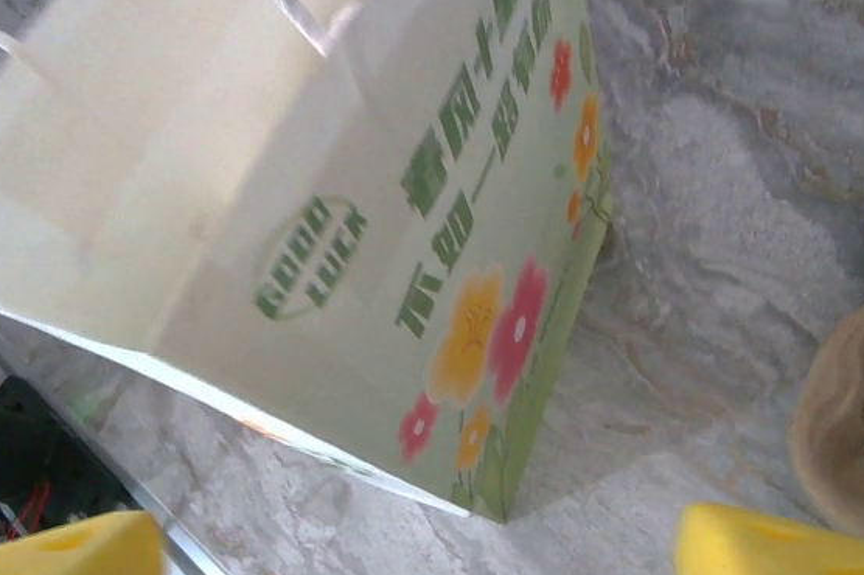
How do I get my jaws over to the white bag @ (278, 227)? Need all three directions. Say it as you would aloud.
=> Left by three centimetres; up by three centimetres; forward by five centimetres
In the left-right direction, how far is the brown cup carrier from the fingers? Say it as you would aloud.
=> Right by eighteen centimetres
How much further along its pointing direction must the tool tip go to reach the level of the brown cup carrier? Say it as you would aloud.
=> Thirteen centimetres
